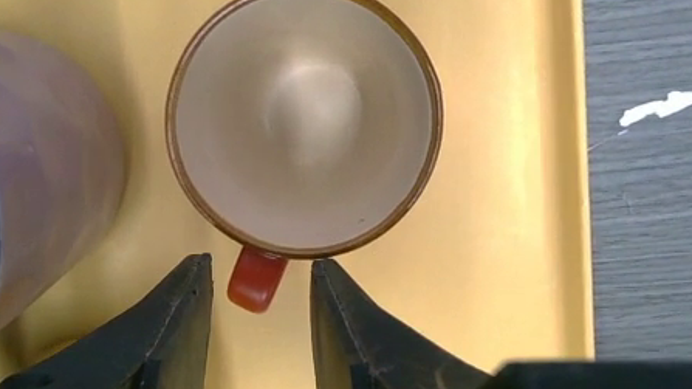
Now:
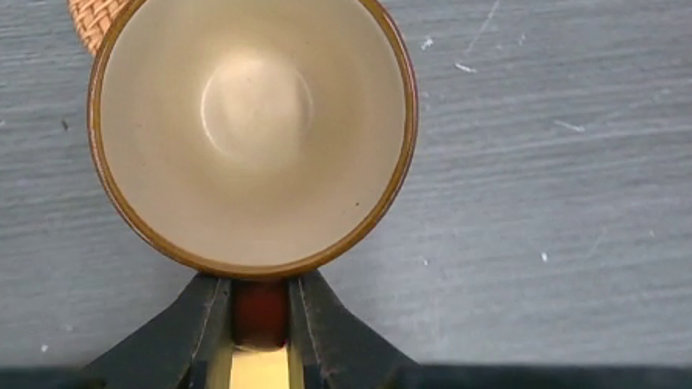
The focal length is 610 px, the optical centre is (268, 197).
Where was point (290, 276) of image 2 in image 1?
on the gripper
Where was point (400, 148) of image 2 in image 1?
moved
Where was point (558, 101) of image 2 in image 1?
out of view
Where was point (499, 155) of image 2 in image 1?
out of view
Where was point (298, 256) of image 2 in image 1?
moved
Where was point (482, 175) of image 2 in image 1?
out of view
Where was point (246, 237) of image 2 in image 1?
moved
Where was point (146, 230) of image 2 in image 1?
moved
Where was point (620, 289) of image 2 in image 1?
out of view
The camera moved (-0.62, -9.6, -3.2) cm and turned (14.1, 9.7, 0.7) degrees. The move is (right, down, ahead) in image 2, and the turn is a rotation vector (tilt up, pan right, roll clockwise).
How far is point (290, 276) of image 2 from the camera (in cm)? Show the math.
In image 1: it moves with the camera, so can't triangulate
Estimated depth ≈ 12.4 cm
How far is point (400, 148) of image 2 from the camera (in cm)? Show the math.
In image 1: it moved, so can't triangulate
Estimated depth ≈ 11.8 cm
